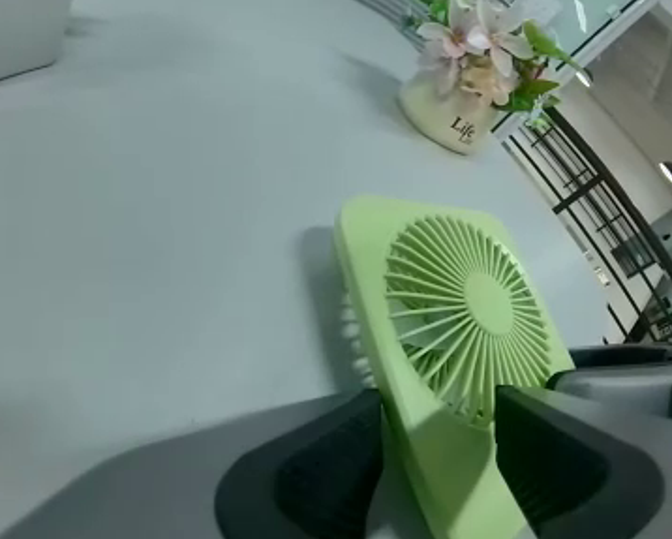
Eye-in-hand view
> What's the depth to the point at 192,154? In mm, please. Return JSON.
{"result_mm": 147}
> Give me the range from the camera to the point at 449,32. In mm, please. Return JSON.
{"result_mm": 201}
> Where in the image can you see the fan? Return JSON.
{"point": [449, 344]}
